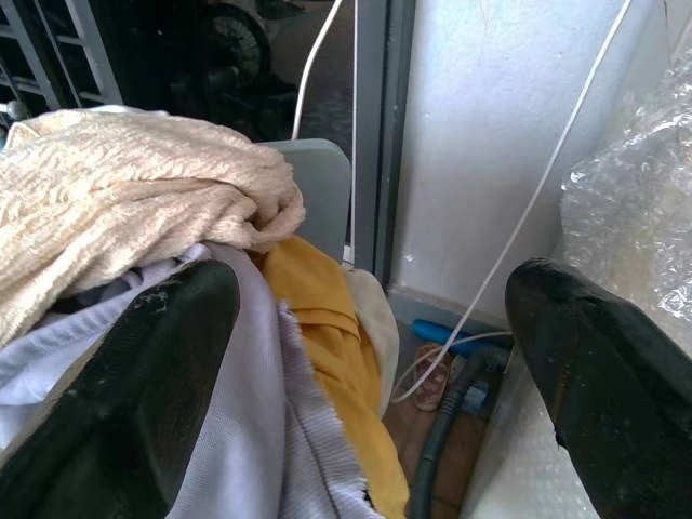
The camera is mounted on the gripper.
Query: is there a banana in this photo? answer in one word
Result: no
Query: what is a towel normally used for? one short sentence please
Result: it's used for drying things off.
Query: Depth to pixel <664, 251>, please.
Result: 19.9 centimetres
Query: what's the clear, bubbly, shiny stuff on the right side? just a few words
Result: bubble wrap
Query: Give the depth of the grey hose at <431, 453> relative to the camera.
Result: 83.8 centimetres
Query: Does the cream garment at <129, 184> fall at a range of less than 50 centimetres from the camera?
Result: Yes
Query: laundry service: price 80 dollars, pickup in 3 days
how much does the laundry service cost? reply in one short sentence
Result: the laundry service costs 80 dollars.
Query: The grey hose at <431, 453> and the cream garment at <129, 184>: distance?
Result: 80.4 centimetres
